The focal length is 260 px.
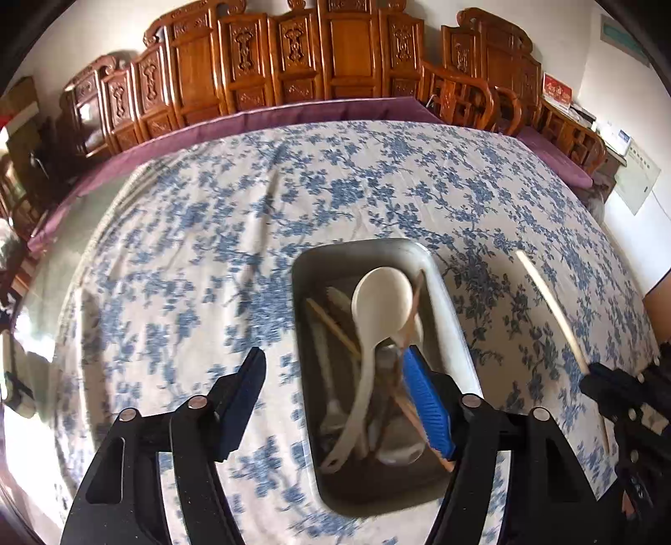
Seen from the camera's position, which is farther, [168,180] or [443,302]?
[168,180]

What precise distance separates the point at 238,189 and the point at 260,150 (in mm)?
133

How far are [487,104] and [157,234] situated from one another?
907mm

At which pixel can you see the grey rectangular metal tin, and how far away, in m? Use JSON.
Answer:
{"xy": [451, 319], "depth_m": 0.185}

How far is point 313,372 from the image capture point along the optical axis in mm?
211

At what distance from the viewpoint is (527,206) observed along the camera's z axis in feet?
1.15

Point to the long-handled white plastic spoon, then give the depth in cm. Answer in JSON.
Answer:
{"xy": [380, 319], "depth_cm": 21.1}

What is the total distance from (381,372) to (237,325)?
14.2 centimetres

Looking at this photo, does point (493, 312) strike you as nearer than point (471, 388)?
No

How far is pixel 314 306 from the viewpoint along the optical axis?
9.00 inches

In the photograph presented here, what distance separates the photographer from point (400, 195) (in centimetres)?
34.7

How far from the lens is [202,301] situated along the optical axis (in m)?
0.26

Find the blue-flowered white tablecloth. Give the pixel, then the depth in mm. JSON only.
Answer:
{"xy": [210, 252], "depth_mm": 295}

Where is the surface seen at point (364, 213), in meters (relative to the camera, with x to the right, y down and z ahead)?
(0.038, -0.094, 0.325)

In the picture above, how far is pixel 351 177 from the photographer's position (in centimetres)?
37.1

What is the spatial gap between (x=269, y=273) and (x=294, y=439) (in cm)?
17.1

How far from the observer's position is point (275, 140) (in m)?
0.46

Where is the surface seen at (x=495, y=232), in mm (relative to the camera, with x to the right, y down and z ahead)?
(228, -76, 310)

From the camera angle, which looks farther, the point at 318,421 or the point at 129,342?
the point at 129,342

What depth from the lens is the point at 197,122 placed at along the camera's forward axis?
2.999ft
